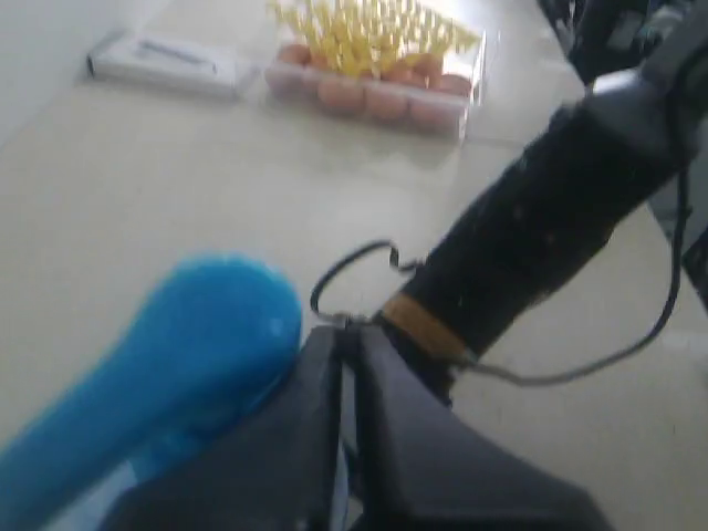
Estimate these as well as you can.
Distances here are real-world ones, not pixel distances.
The distance of pixel (423, 231) from pixel (483, 420) is about 20.8 cm.
Between pixel (358, 21) and pixel (483, 420), the nearer to the camera turns out to be pixel (483, 420).
The actual distance between pixel (621, 309) and pixel (414, 448) is close to 47.4 cm.
Comparing pixel (414, 448) and pixel (621, 309), the smaller distance from the camera belongs to pixel (414, 448).
Comparing how far pixel (228, 475) and pixel (423, 231) are from the camera, the nearer is pixel (228, 475).
Between pixel (228, 475) and pixel (358, 21), the distance is 75.3 cm.
